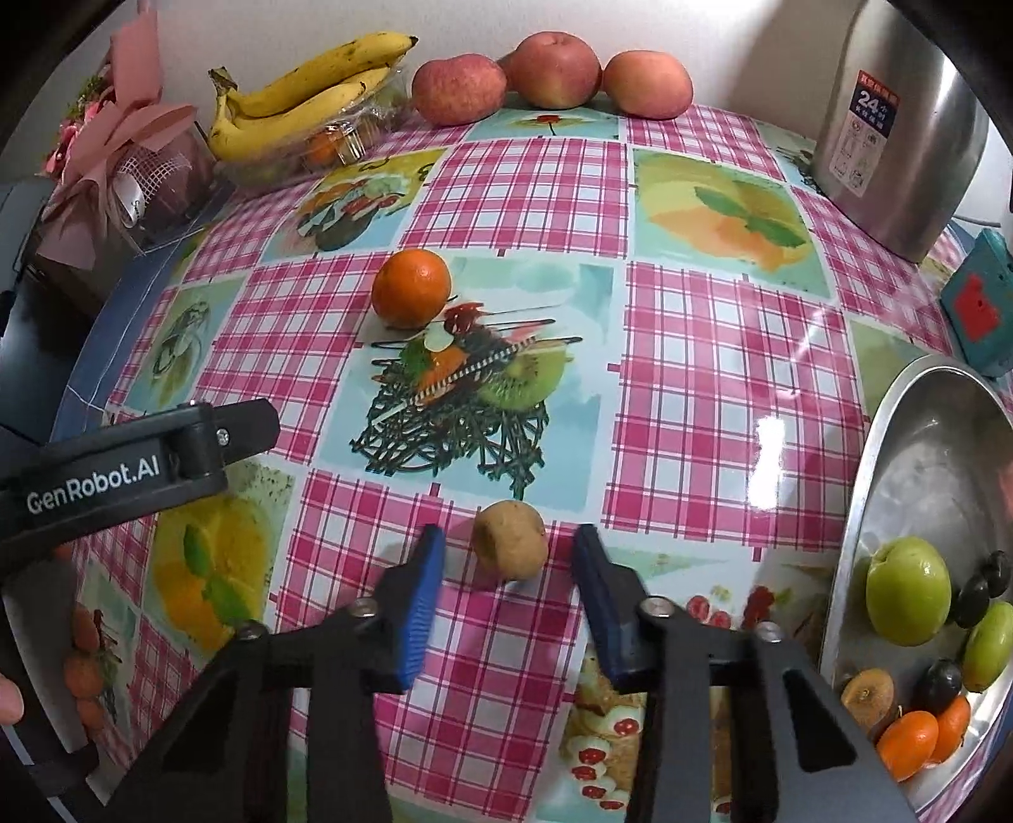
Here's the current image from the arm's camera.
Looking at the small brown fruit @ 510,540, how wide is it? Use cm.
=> 2.4 cm
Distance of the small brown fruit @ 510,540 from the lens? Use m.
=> 0.112 m
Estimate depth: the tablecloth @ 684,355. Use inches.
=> 5.8 in
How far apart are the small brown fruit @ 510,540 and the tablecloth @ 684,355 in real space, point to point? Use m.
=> 0.103 m
